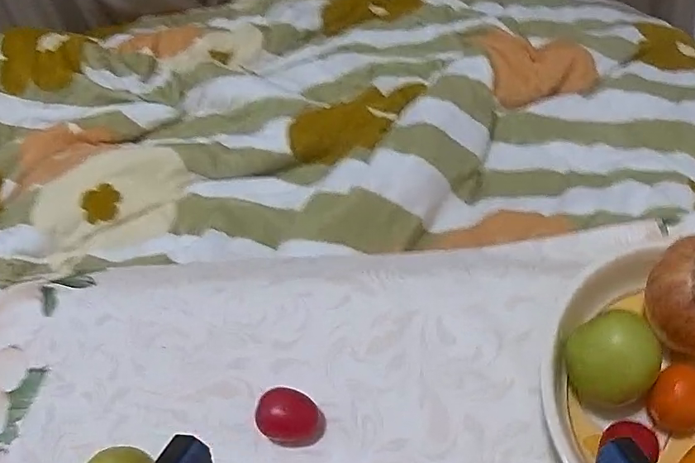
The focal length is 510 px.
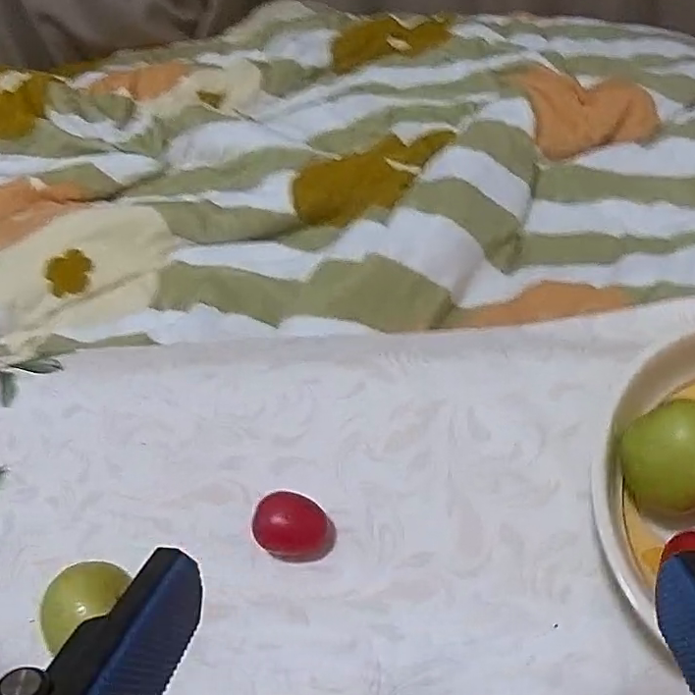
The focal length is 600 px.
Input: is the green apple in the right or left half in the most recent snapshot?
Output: right
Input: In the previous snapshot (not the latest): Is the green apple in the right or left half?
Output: right
